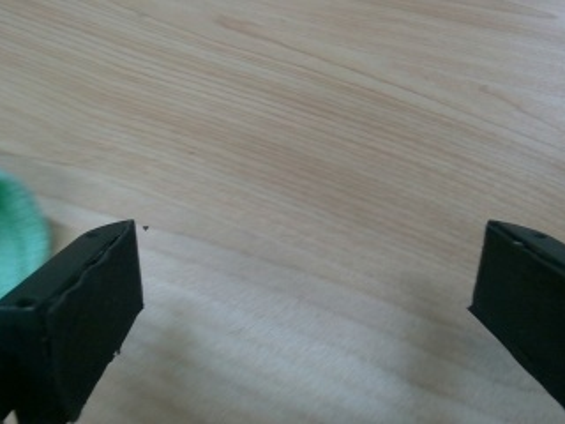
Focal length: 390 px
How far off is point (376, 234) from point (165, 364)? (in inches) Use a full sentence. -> distance from point (165, 364) to point (376, 234) is roughly 2.9 inches
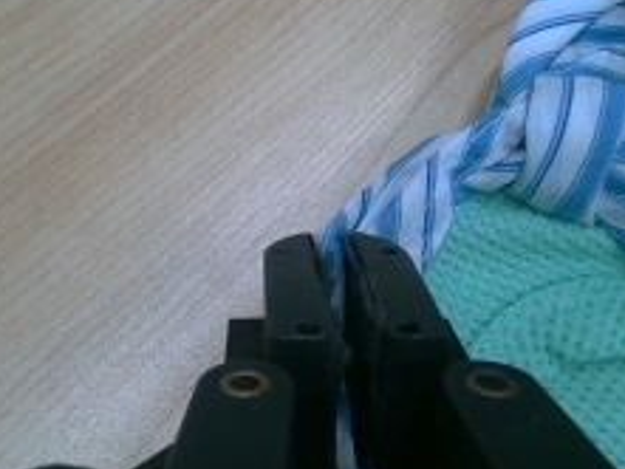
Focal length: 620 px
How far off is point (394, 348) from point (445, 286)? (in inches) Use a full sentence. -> distance from point (445, 286) to point (394, 348) is roughly 1.1 inches
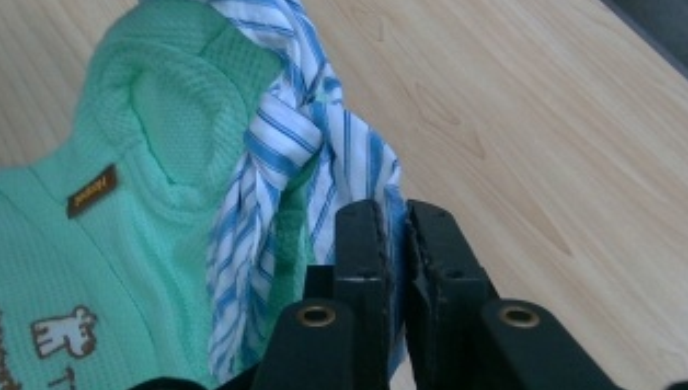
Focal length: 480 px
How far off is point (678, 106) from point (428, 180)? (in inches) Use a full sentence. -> distance from point (428, 180) to point (678, 106) is roughly 7.9 inches
